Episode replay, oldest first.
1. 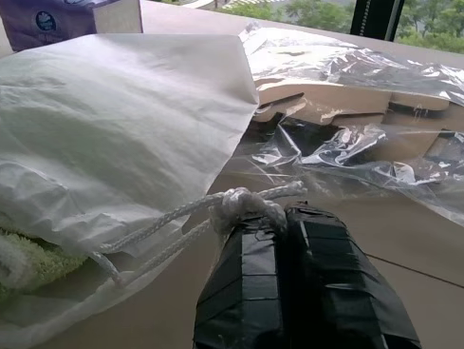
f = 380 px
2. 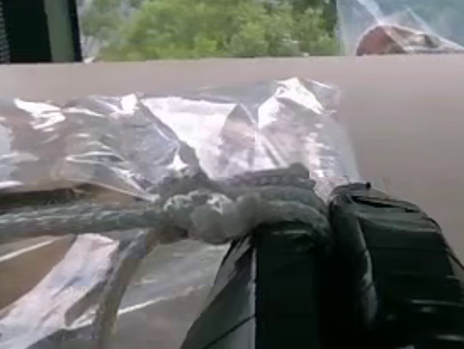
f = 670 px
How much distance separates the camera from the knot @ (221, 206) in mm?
From the viewpoint of this photo, the knot @ (221, 206) is 87 mm away.
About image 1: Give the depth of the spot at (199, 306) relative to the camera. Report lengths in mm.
The camera sees the spot at (199, 306) at a depth of 63 mm.
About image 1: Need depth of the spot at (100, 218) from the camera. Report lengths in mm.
Along the camera's viewing axis, the spot at (100, 218) is 129 mm out.
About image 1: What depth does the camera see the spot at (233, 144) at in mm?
Measured from the camera, the spot at (233, 144) is 197 mm away.
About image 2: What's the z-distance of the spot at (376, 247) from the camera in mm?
From the lens, the spot at (376, 247) is about 75 mm away.
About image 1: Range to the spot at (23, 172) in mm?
The spot at (23, 172) sits 138 mm from the camera.
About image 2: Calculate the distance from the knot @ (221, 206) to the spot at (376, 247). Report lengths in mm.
The real-world distance between the knot @ (221, 206) and the spot at (376, 247) is approximately 21 mm.
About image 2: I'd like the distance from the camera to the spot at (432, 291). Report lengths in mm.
From the lens, the spot at (432, 291) is about 68 mm away.
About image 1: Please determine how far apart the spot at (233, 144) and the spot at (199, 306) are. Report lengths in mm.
The spot at (199, 306) lies at a distance from the spot at (233, 144) of about 140 mm.
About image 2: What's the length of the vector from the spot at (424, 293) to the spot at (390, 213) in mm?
The real-world distance between the spot at (424, 293) and the spot at (390, 213) is approximately 18 mm.
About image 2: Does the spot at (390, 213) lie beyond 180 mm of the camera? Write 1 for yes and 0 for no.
0
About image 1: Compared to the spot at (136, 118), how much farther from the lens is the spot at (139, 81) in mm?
The spot at (139, 81) sits deeper in the scene than the spot at (136, 118), by 38 mm.
